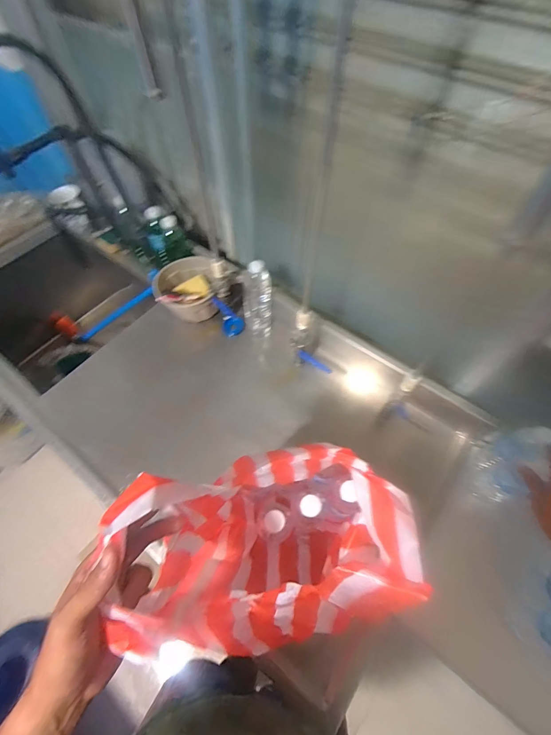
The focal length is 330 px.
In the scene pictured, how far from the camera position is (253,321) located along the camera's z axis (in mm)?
889

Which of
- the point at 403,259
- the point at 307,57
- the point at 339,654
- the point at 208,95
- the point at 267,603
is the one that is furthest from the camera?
the point at 403,259

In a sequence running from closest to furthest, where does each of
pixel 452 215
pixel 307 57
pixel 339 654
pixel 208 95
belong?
pixel 339 654 < pixel 208 95 < pixel 307 57 < pixel 452 215

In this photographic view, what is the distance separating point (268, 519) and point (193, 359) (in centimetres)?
52.4

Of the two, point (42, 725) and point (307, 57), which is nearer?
point (42, 725)

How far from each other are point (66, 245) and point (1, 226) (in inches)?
7.88

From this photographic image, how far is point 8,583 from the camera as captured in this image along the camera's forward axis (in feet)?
5.462

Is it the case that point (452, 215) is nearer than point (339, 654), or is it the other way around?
point (339, 654)

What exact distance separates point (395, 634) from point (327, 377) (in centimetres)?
114.5

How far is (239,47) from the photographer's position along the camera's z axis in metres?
0.584

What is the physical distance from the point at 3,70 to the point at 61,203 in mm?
321

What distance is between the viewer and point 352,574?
1.377ft

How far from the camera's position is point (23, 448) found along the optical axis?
1453 mm

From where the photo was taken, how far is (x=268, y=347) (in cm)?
91.0

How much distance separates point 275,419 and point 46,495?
152.3cm

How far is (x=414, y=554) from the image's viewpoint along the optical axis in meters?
0.392

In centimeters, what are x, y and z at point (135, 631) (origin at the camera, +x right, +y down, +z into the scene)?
(-12.5, 23.6, 29.3)

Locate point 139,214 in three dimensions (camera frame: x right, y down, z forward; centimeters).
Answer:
(-37.6, -42.2, 90.4)

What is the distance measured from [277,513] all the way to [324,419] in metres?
0.448

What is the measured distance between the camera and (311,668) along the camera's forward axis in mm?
548

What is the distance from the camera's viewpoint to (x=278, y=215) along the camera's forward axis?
2.678 feet

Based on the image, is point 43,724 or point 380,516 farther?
point 380,516

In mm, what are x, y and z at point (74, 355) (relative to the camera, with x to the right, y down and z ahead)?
(-775, -47, 1266)
